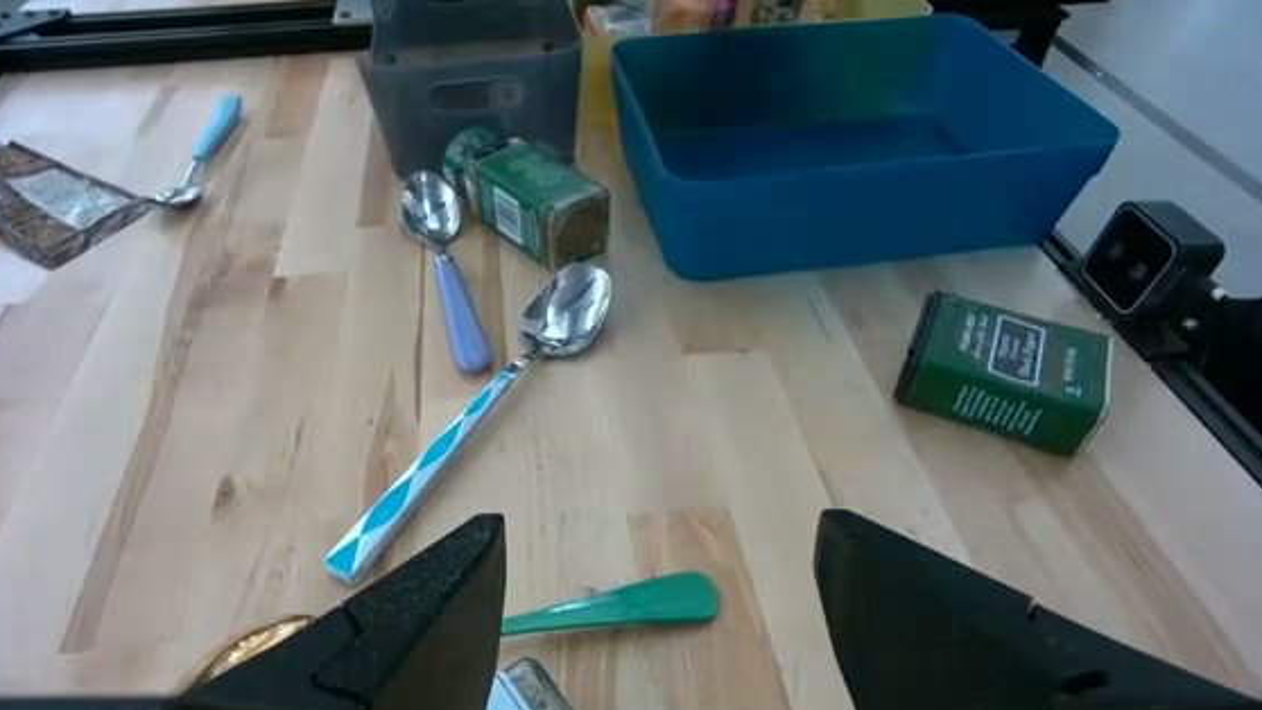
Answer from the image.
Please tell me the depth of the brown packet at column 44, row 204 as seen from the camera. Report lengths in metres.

Estimated at 0.453 m.

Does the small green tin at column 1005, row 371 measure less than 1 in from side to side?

no

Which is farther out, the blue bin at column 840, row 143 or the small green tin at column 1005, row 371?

The blue bin is the farther one.

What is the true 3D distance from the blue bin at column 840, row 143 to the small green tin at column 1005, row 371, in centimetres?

26.5 cm or so.

